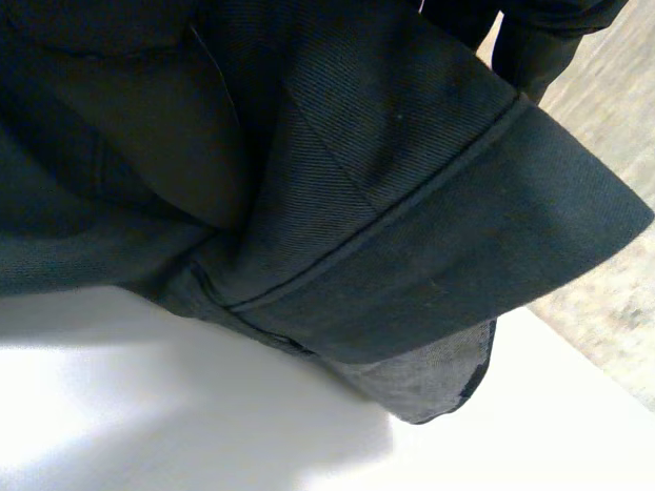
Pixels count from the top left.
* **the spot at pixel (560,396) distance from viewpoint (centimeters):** 32.2
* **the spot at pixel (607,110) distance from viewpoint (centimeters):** 48.7
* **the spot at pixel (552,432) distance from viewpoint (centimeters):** 25.7
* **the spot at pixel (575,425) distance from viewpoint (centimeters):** 28.9
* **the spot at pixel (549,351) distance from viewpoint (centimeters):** 41.6
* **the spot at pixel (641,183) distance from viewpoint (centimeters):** 46.5
